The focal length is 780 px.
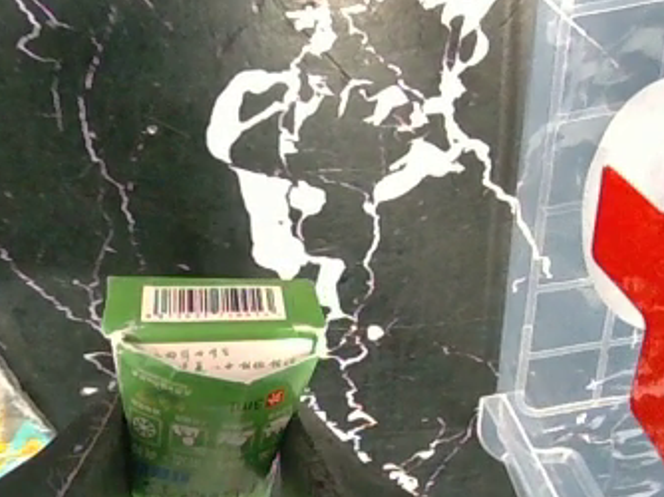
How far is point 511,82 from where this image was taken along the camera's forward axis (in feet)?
0.53

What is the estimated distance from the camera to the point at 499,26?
0.508ft

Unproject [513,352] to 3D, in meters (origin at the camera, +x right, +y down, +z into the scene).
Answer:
(0.046, 0.027, 0.206)

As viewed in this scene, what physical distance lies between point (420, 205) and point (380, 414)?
0.07m

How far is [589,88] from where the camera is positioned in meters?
0.17

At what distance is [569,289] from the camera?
0.20 m

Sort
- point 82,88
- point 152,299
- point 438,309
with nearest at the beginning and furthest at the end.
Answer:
point 152,299 < point 82,88 < point 438,309

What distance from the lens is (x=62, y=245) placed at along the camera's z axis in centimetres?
16.2

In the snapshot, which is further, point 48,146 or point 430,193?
point 430,193

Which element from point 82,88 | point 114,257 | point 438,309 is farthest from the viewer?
point 438,309

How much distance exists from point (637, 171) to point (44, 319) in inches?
4.86

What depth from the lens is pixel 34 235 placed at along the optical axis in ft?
0.52

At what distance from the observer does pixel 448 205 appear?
176 millimetres

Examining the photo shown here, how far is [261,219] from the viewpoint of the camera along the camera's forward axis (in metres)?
0.17

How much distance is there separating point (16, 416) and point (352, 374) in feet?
0.28

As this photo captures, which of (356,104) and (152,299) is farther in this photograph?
(356,104)

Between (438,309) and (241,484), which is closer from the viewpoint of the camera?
(241,484)

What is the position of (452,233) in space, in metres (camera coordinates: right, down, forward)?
(0.026, -0.003, 0.181)

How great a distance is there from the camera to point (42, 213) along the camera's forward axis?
0.16 m

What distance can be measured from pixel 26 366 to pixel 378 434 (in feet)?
0.32

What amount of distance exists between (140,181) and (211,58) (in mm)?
29

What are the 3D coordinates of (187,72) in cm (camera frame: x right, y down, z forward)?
(-2.7, -3.3, 14.7)

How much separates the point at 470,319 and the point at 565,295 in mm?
23
